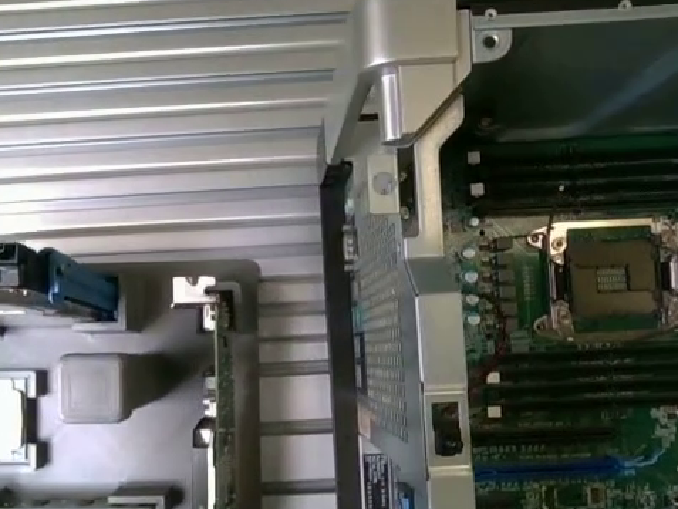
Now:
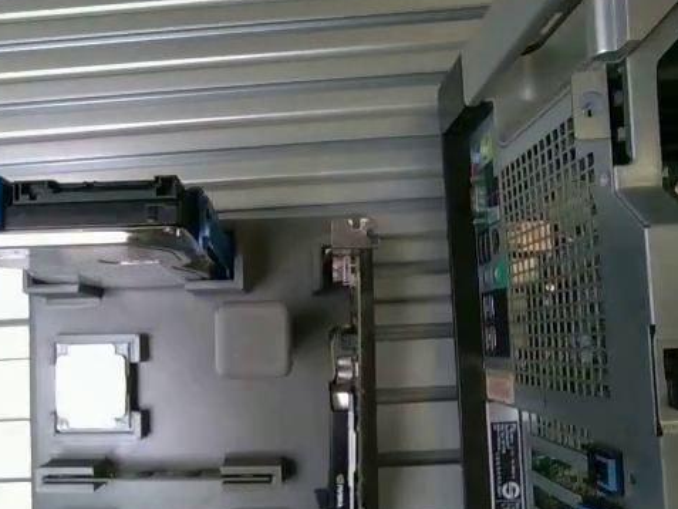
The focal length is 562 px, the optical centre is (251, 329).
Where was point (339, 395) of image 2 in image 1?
[202, 432]
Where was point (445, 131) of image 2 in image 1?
[321, 183]
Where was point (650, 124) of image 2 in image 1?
[434, 201]
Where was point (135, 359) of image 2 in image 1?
[32, 393]
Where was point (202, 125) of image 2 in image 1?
[101, 173]
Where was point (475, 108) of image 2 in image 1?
[338, 166]
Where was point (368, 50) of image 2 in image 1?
[256, 105]
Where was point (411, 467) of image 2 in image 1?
[292, 495]
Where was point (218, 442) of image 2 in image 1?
[112, 472]
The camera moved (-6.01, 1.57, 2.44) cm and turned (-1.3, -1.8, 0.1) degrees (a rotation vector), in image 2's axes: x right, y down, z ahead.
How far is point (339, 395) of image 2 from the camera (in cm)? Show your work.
Match in image 1: (202, 432)
Lens distortion: small
With the camera's turn undone = (202, 432) rotated by (1.3, 1.8, -0.1) degrees = (220, 419)
Parallax in x = 220 - 339 = -119 px
Pixels from centre = 220 - 251 = -31 px
Depth = (focal length * move right - pixels from centre * move ahead) / parallax = (562 * (-6.01) - (-31) * 2.44) / (-119) = (-3377.62 - (-75.64)) / (-119) = -3301.98 / (-119) = 27.7 cm
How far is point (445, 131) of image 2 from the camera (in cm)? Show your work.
Match in image 1: (321, 183)
Lens distortion: small
With the camera's turn undone = (321, 183) rotated by (1.3, 1.8, -0.1) degrees = (339, 168)
Parallax in x = 339 - 445 = -106 px
Pixels from centre = 339 - 251 = 88 px
Depth = (focal length * move right - pixels from centre * move ahead) / parallax = (562 * (-6.01) - 88 * 2.44) / (-106) = (-3377.62 - 214.72) / (-106) = -3592.34 / (-106) = 33.9 cm
